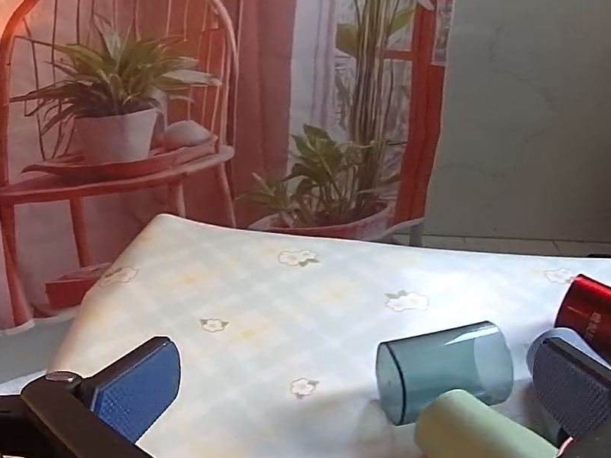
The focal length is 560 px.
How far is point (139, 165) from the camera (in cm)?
84.9
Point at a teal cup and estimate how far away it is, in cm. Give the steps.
Location: (445, 372)
Edge pixels: (377, 386), (511, 359)
Span in the image = √((511 - 377)² + (386 - 359)²) = 137 px
Physical span ≈ 9.9 cm
Depth = focal length · physical span / span in the image = 560 · 9.9 / 137 = 40.5 cm
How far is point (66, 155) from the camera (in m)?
0.770
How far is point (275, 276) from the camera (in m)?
0.555
